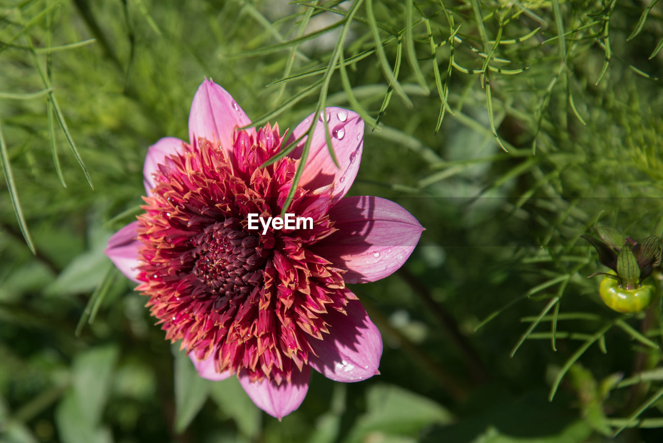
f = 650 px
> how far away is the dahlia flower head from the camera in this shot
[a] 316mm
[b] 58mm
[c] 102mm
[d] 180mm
d
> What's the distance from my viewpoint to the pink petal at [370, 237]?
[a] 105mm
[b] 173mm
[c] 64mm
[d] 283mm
b
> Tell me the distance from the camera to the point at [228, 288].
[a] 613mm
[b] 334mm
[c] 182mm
c
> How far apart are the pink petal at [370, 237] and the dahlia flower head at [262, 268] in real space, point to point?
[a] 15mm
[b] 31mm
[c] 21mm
b
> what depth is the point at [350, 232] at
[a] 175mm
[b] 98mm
a
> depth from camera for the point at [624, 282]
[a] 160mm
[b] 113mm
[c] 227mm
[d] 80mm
a
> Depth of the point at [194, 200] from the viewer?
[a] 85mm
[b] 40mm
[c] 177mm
c
